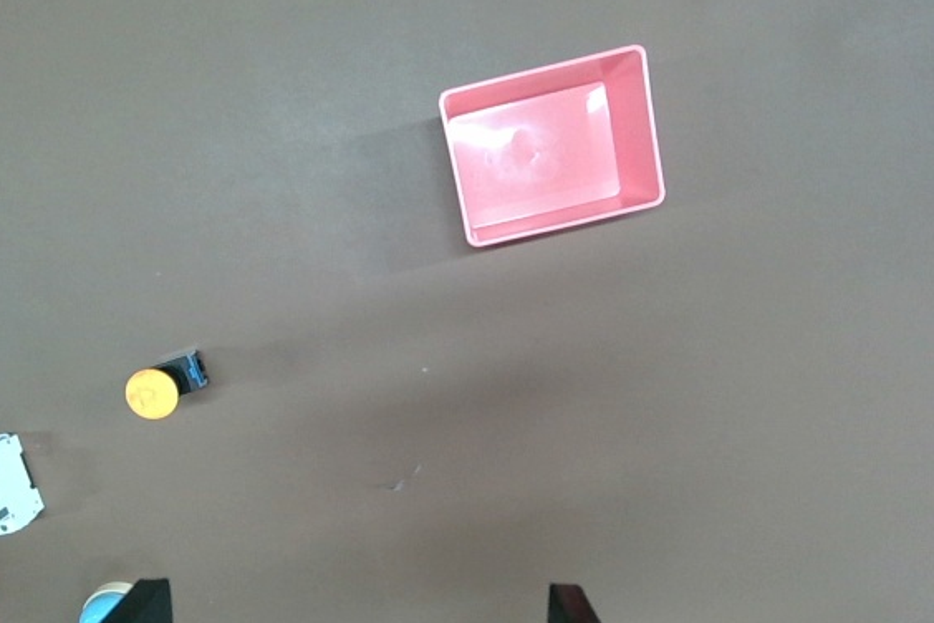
Query: Would a person facing the camera need to reach to their left to get the yellow cap located at (x=151, y=393)?
a) no
b) yes
Result: a
Query: Which way should the yellow cap located at (x=151, y=393) slide to get farther from the centre of the photo, right or left?
a) right
b) left
Result: b
